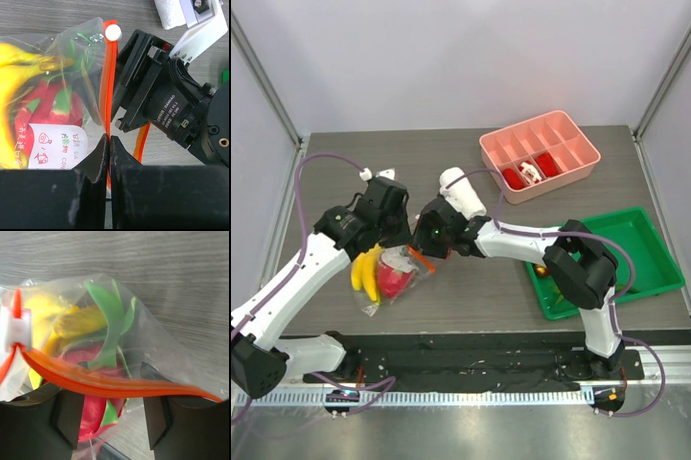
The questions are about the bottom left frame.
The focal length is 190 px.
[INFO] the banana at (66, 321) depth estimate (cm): 18.3
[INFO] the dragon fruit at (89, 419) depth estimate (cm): 14.9
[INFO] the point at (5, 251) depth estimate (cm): 30.9
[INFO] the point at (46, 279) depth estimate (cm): 26.3
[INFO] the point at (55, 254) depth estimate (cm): 23.5
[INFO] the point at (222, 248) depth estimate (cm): 12.5
